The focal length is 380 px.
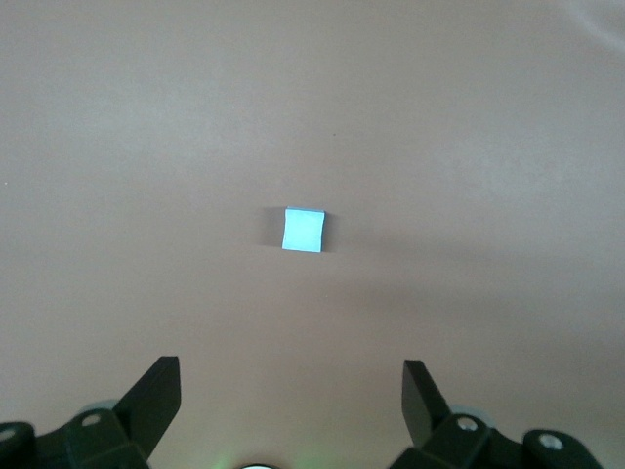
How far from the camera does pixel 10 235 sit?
62.2 centimetres

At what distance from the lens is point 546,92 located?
0.631m

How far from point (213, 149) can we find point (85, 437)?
56.6 cm

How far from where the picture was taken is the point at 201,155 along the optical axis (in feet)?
2.033

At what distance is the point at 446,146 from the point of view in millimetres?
636

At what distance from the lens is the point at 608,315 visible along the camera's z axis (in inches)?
27.27

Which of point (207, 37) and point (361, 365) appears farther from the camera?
point (361, 365)

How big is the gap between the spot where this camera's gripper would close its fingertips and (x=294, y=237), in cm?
42.3

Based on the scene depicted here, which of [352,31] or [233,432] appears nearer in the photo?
[352,31]

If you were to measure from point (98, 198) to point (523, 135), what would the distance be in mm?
723

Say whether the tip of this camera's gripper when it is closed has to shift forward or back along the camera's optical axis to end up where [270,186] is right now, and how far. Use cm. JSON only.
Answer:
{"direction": "forward", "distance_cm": 46.8}

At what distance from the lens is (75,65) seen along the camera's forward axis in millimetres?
591

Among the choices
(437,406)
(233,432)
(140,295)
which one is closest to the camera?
(437,406)

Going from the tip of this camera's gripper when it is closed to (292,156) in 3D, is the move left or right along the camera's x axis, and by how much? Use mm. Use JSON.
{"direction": "left", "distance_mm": 28}

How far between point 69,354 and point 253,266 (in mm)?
358

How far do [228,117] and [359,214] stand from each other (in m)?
0.269

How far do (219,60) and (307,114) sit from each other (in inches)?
6.43

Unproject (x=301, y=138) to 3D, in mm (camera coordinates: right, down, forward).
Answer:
(-24, -165, 624)

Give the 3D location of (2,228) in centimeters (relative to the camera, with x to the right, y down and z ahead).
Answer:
(-51.7, -1.7, 62.0)

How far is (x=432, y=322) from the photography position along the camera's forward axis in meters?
0.678

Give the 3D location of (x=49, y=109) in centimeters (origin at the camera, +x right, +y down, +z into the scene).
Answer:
(-42.5, -20.5, 59.8)

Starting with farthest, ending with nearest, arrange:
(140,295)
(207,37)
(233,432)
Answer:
(233,432) → (140,295) → (207,37)

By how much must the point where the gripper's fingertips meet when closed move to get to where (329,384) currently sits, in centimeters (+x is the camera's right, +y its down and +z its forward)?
(3.6, 20.2, 52.1)

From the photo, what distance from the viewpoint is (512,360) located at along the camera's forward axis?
69.6 centimetres

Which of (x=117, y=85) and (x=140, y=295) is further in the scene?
(x=140, y=295)

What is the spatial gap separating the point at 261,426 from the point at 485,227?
540 millimetres

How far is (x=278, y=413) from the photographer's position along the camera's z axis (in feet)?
2.259
